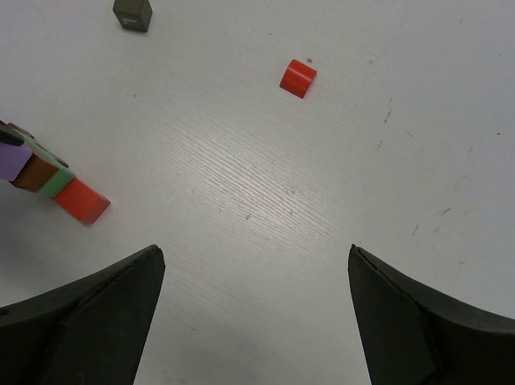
Which way across the photo must the dark grey block at column 133, row 13 be dragged so that it reaches the lilac block at column 8, row 160? Pick right or left.
1: left
2: right
Answer: 1
The location of the dark grey block at column 133, row 13: how do I move the brown block at column 33, row 174 there, using the camera's left/right, up/down and forward/back?
1: 5.0 centimetres to the right, 18.1 centimetres down, 8.0 centimetres forward
2: 5.0 centimetres to the left, 18.1 centimetres down, 8.0 centimetres forward
3: 5.0 centimetres to the left, 18.1 centimetres up, 8.0 centimetres forward
4: 5.0 centimetres to the right, 18.1 centimetres up, 8.0 centimetres forward
Answer: 4
Which horizontal direction does the lilac block at column 8, row 160 take toward the small red cube at column 298, row 77 in this image, right or left?
1: right
2: left
Answer: 1
Pick right or left: which side of the dark grey block at column 133, row 13 is the green block at column 55, row 182 on in the image?
1: right
2: left
Answer: 2
